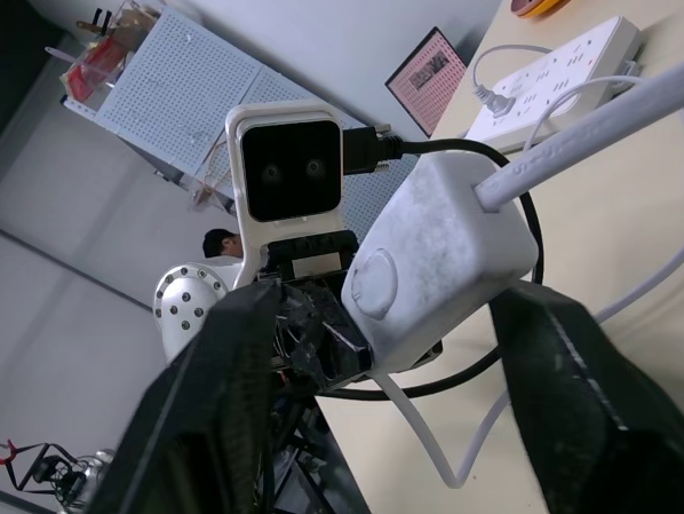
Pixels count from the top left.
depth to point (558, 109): 37 cm
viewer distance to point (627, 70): 35 cm
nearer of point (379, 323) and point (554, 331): point (554, 331)
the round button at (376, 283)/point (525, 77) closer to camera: the round button at (376, 283)
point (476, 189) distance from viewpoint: 8 cm
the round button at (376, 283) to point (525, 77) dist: 46 cm
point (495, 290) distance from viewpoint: 8 cm
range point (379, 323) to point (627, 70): 37 cm
